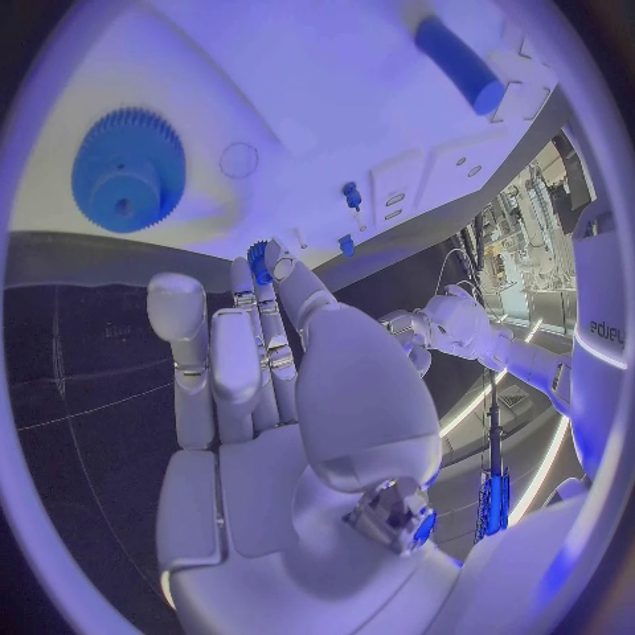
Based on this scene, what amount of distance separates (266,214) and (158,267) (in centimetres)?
11.9

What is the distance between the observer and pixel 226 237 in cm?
14.9

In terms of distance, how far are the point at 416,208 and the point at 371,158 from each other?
0.483 ft

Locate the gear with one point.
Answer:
(127, 171)

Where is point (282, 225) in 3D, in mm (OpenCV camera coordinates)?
(-30, -75, 171)

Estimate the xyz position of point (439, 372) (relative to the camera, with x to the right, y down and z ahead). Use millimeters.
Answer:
(978, 336, 1132)

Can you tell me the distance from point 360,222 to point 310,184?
94 millimetres

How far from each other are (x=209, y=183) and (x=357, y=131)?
0.323ft

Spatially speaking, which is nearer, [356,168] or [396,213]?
[356,168]

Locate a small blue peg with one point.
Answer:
(258, 258)

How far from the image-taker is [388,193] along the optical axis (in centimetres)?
16.2

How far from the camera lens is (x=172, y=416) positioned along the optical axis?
511mm

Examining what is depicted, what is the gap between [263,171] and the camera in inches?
3.96

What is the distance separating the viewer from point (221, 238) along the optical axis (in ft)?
0.484

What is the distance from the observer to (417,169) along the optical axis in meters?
0.138

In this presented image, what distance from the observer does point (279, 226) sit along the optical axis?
6.73 inches

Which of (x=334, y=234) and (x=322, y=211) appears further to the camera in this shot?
(x=334, y=234)

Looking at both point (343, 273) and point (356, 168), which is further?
point (343, 273)

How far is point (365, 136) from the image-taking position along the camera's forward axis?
0.096 meters
